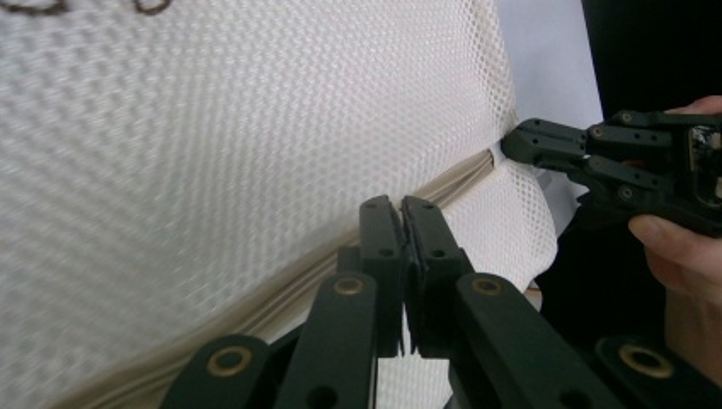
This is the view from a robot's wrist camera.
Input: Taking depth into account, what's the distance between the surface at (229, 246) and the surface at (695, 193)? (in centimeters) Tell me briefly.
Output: Just about 23.3 cm.
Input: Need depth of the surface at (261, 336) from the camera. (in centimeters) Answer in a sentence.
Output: That's 10.1 cm.
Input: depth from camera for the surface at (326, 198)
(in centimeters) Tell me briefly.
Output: Close to 13.9 cm.
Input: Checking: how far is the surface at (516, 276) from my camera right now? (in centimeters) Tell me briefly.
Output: 21.8 cm, roughly.
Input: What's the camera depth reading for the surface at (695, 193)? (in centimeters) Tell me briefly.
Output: Somewhere near 19.5 cm.
